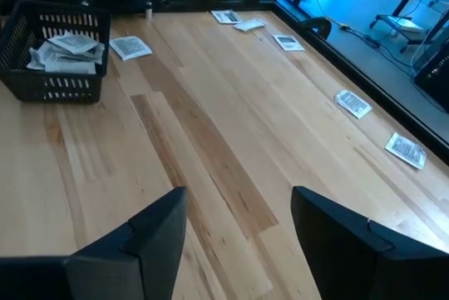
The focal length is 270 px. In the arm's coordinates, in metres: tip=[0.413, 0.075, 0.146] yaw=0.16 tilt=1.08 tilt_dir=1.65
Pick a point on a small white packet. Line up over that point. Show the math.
Small white packet: at (400, 147)
Where the gripper would land: (202, 293)
Offset right in the image ≈ 0.301 m
Offset up in the image ≈ 0.221 m
Image right, in the arm's axes = (cos(yaw), sin(yaw)) = (cos(0.16), sin(0.16)) = (0.987, 0.159)
Image up, in the arm's axes = (-sin(yaw), cos(yaw)) = (-0.159, 0.987)
Move = offset right × image right + offset up × image up = 0.301 × (0.987, 0.159) + 0.221 × (-0.159, 0.987) = (0.262, 0.266) m
Target = tip + move = (0.413, 0.075) + (0.262, 0.266) = (0.675, 0.341) m
Distance to move = √(0.262² + 0.266²) = 0.373 m
Lined up already (within 0.02 m)? 0.373 ≥ 0.02, so no
